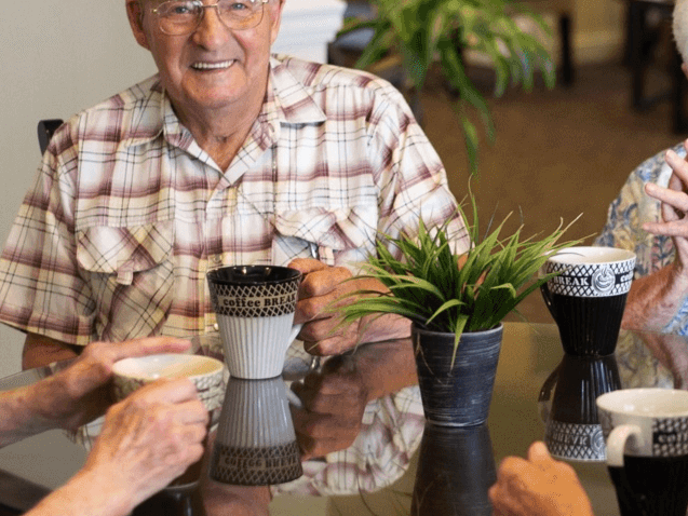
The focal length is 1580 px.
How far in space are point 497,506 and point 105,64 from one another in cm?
236

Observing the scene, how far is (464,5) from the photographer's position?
4224 millimetres

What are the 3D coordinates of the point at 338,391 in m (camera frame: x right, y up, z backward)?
(-0.01, -0.15, -1.83)

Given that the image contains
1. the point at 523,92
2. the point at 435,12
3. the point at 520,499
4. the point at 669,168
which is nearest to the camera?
the point at 520,499

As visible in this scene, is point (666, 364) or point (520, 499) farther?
point (666, 364)

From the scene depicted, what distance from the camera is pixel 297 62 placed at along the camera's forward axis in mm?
2424

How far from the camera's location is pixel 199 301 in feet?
7.38

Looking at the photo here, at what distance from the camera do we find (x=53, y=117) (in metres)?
3.49

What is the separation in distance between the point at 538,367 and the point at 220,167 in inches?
24.9

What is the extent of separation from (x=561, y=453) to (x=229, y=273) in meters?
0.46

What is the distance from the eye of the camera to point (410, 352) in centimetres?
201

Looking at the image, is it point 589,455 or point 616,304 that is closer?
point 589,455

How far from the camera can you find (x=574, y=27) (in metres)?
8.91

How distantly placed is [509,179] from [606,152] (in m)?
0.71

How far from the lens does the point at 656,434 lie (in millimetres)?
1332

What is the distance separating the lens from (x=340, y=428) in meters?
1.68

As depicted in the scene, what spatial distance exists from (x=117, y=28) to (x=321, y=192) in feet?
4.47

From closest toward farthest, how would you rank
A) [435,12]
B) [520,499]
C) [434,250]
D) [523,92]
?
1. [520,499]
2. [434,250]
3. [435,12]
4. [523,92]

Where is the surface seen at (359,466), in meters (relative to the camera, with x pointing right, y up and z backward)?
(0.02, -0.21, -1.56)

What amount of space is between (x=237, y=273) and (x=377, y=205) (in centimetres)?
56

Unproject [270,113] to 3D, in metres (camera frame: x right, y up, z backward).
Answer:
(-0.11, 0.21, -2.33)

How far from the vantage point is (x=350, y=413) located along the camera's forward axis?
174 centimetres

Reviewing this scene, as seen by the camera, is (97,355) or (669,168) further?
(669,168)
